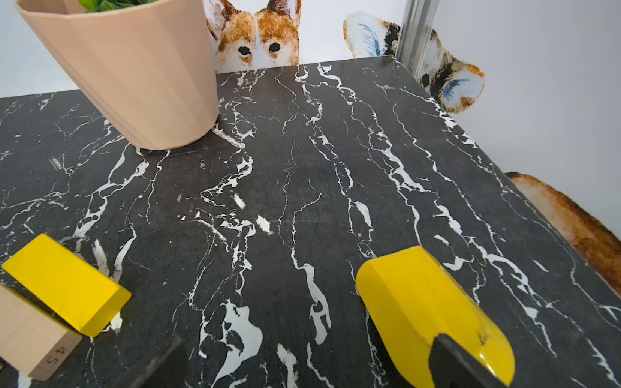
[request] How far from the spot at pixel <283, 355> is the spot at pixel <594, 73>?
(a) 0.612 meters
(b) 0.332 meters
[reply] (b) 0.332 meters
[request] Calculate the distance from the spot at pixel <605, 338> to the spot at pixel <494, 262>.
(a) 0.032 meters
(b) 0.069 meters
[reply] (b) 0.069 meters
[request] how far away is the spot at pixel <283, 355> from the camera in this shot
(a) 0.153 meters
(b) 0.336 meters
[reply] (a) 0.153 meters
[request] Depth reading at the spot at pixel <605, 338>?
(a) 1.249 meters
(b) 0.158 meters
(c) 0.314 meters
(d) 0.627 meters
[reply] (b) 0.158 meters
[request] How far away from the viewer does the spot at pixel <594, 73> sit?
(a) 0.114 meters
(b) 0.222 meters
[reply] (b) 0.222 meters
